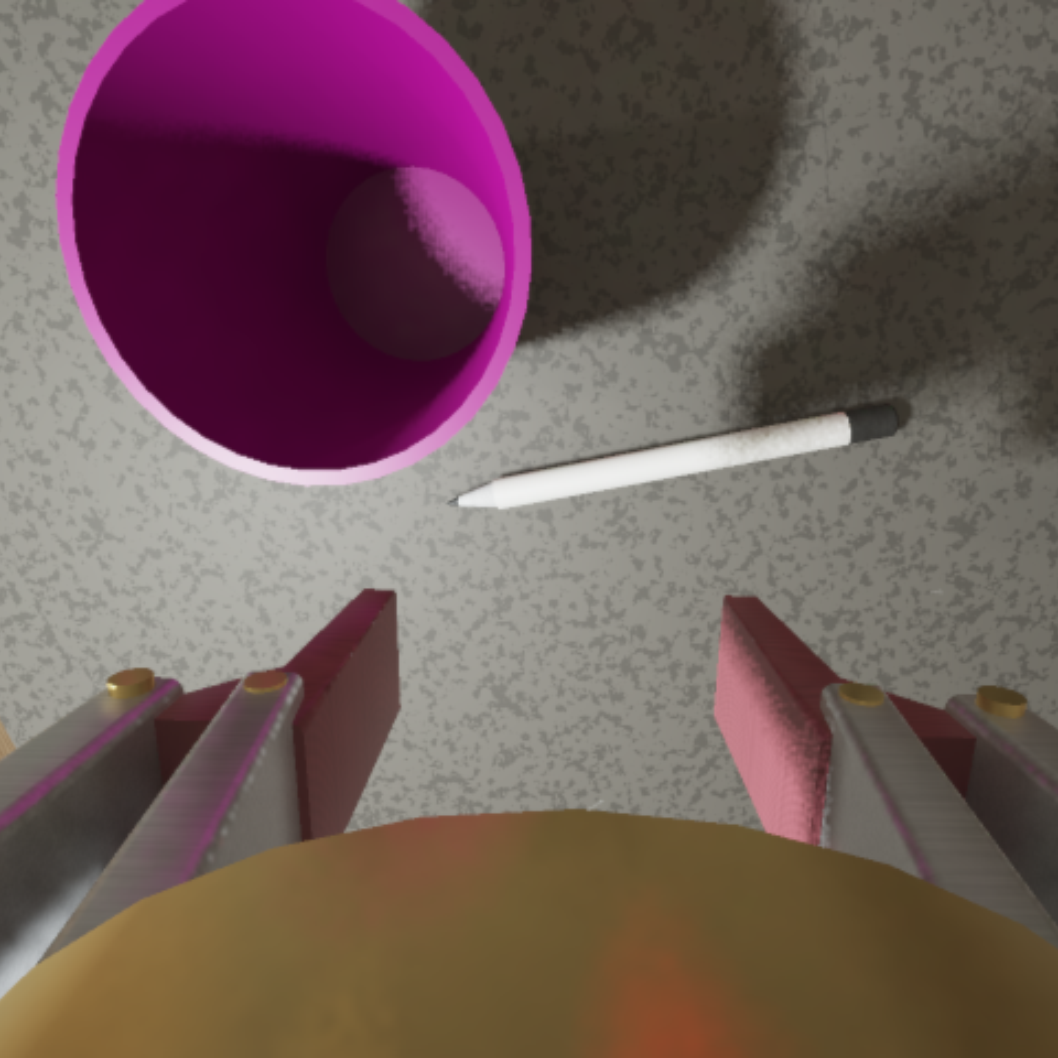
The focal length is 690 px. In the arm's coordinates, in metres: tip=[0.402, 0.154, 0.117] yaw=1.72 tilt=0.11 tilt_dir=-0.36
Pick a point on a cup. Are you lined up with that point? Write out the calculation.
Cup: at (294, 230)
Going straight down, the gripper lands at: (575, 483)
Error right in the image ≈ -0.080 m
Error up in the image ≈ 0.074 m
Image right, in the arm's axes = (cos(yaw), sin(yaw)) = (cos(1.72), sin(1.72)) = (-0.149, 0.989)
Image up, in the arm's axes = (-sin(yaw), cos(yaw)) = (-0.989, -0.149)
Move = error right × image right + error up × image up = -0.080 × (-0.149, 0.989) + 0.074 × (-0.989, -0.149) = (-0.061, -0.090) m
New position = tip + move = (0.402, 0.154) + (-0.061, -0.090) = (0.341, 0.064) m
Length of the move = √((-0.061)² + (-0.090)²) = 0.109 m
Lined up (within 0.02 m)? 0.109 ≥ 0.02, so no
